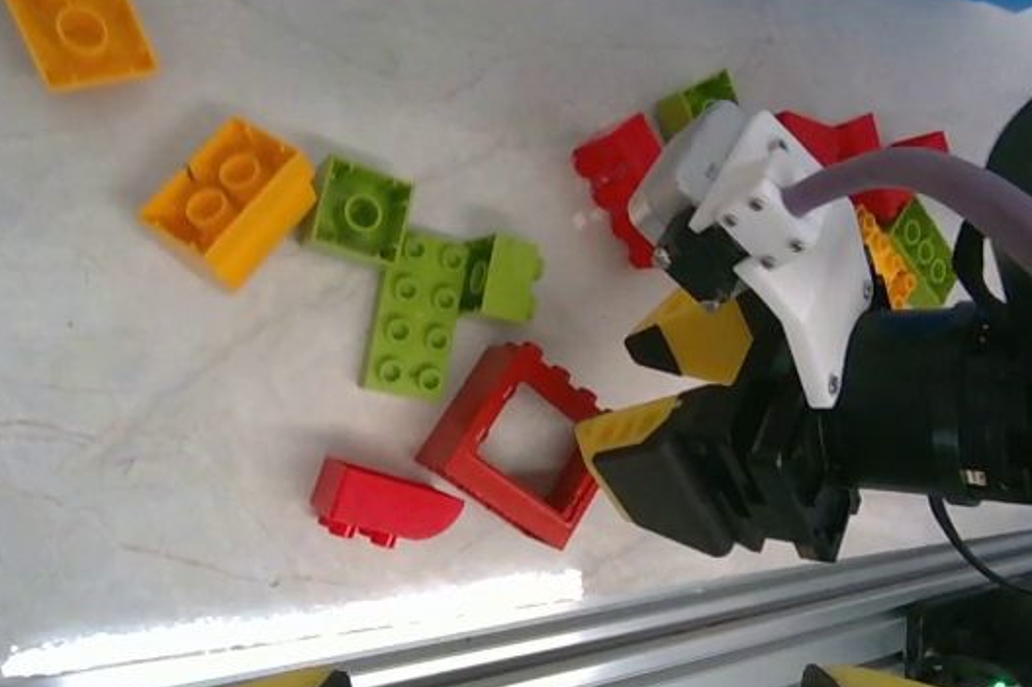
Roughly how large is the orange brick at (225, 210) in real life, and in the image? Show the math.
Physical span ≈ 4.8 cm
Edge pixels: (184, 255), (287, 145)
Span in the image = √((287 - 184)² + (255 - 145)²) = 151 px
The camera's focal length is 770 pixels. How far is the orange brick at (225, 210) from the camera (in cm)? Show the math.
Depth = focal length × physical span / span in the image = 770 × 4.8 / 151 = 24.5 cm
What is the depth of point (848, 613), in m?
0.461
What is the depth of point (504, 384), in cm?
29.7
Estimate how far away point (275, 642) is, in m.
0.288
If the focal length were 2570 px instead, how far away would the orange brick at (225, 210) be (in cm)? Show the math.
Depth = focal length × physical span / span in the image = 2570 × 4.8 / 151 = 81.7 cm
